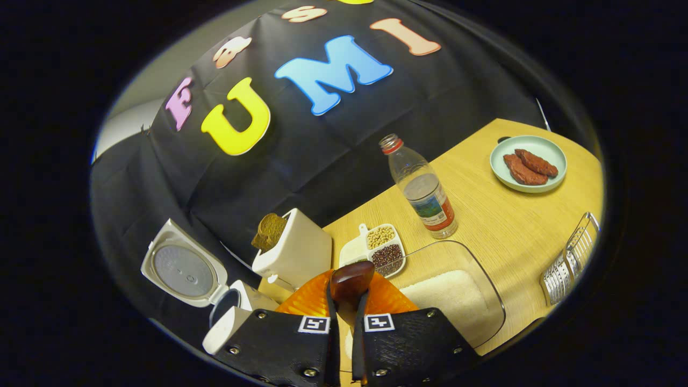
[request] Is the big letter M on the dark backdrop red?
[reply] No, the letter M is blue.
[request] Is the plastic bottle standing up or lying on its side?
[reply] The plastic bottle is standing upright.
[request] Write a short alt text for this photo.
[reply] A robot gripper's view of a wooden table with a toaster, a bottle and a plate of food, in front of a black backdrop with colorful letters.
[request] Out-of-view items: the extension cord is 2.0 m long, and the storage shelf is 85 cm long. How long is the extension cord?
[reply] 2.0 m
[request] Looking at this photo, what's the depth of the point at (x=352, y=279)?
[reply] 9.1 cm
